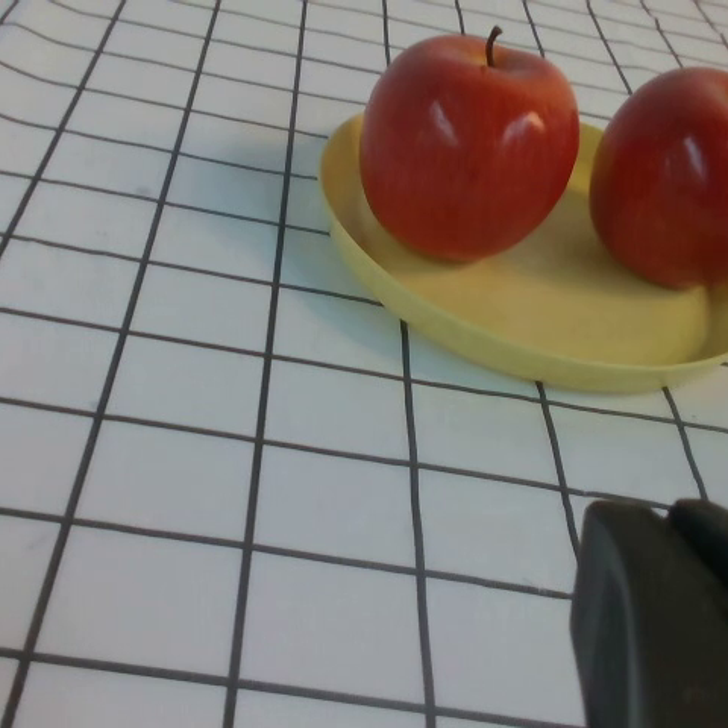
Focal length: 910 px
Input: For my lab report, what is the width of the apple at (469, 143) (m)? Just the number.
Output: 0.077
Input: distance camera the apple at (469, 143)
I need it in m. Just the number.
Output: 0.309
